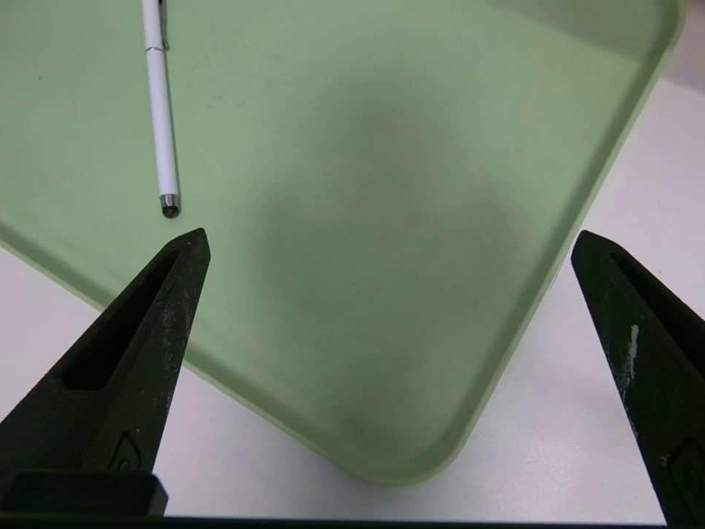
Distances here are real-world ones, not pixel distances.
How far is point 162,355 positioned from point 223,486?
15.5 centimetres

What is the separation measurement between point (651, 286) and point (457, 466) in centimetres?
14.0

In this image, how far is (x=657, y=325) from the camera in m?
0.084

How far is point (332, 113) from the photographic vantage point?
0.237 meters

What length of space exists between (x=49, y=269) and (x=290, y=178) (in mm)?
134

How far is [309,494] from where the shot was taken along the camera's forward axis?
211 mm

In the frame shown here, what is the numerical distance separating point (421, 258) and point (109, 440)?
0.168 metres

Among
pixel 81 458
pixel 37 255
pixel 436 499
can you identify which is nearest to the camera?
pixel 81 458

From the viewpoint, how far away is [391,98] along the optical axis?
23.4 centimetres

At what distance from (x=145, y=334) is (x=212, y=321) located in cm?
15.0

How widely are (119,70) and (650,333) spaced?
276mm

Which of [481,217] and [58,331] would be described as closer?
[481,217]

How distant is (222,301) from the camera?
22.9 centimetres

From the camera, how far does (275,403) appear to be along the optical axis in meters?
0.217

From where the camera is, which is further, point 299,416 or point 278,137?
point 278,137

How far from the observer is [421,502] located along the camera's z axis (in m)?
0.204

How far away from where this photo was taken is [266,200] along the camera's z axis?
0.234 m

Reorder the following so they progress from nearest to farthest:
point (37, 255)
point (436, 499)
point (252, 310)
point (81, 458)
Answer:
point (81, 458), point (436, 499), point (252, 310), point (37, 255)

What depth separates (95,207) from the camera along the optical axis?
24.6cm

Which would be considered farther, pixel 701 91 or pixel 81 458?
pixel 701 91

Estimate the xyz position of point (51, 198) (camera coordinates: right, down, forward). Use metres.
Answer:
(-0.160, -0.035, 0.251)

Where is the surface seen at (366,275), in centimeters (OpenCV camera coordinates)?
(0.6, 0.5, 22.1)

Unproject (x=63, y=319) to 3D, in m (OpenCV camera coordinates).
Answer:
(-0.148, 0.028, 0.241)
